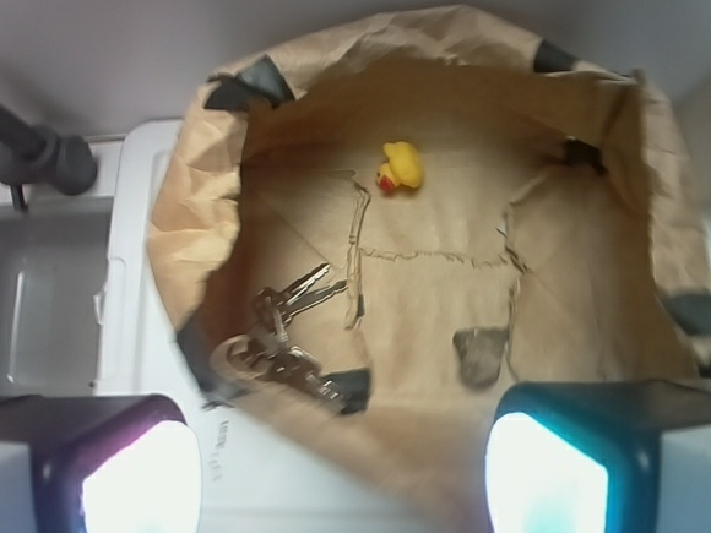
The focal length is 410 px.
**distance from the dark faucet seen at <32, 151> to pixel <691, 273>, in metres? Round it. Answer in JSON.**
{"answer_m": 0.39}

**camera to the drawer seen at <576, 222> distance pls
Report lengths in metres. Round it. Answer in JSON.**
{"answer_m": null}

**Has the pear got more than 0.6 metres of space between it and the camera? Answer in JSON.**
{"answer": null}

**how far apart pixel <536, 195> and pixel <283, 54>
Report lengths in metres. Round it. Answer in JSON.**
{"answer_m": 0.19}

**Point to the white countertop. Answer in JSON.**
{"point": [131, 261]}

